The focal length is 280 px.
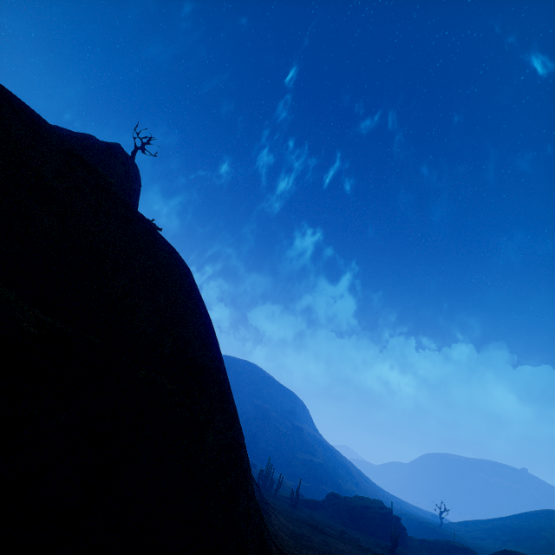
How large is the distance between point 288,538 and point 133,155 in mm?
33410

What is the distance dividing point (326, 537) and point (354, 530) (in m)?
22.1

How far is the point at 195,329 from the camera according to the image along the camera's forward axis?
13086 millimetres

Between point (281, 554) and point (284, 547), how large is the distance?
679 cm

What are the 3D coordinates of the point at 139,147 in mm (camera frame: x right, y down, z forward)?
(-12648, -11855, 25375)

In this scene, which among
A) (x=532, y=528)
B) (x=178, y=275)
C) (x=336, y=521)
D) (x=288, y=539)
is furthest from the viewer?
(x=532, y=528)

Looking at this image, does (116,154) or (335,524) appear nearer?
(116,154)

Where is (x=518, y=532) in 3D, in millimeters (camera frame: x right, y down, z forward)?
(61245, 64997, 70625)

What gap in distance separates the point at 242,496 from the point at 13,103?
1554 centimetres

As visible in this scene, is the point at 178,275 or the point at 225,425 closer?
the point at 225,425

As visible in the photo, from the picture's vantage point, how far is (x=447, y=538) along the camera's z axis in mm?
68062

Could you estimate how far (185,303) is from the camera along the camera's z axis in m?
13.4

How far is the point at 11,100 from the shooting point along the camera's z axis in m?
9.59

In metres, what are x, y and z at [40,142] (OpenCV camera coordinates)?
(-8.45, -4.80, 9.88)

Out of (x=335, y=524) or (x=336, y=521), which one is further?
(x=336, y=521)

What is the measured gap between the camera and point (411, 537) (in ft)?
176

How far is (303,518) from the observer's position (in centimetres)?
3678

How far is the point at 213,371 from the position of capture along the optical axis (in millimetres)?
12047

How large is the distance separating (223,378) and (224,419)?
81.4 inches

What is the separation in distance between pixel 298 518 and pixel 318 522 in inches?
217

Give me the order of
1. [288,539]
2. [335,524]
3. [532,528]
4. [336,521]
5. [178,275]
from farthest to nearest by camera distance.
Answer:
[532,528] → [336,521] → [335,524] → [288,539] → [178,275]

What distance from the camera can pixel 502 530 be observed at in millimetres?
73938

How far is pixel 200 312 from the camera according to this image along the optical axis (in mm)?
14016
